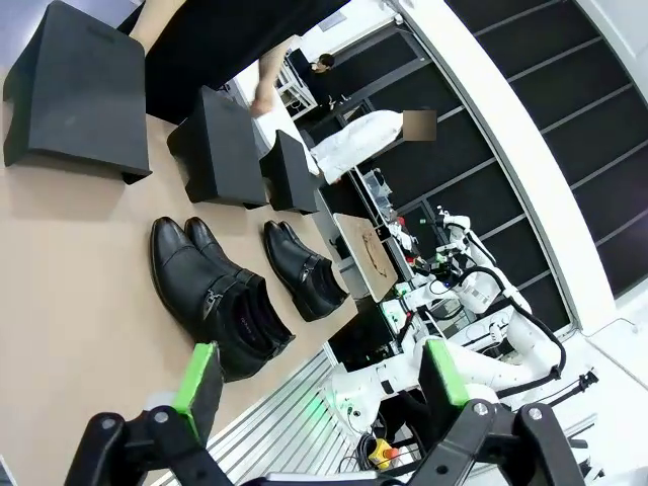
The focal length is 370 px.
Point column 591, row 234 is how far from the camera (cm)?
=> 377.9cm from the camera.
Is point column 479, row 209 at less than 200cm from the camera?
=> No
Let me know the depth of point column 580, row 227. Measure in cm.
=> Roughly 379.6cm.
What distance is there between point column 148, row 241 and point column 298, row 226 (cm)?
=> The distance is about 67.0cm.
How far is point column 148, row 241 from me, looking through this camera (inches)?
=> It's about 20.5in away.
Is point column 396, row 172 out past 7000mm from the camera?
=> No
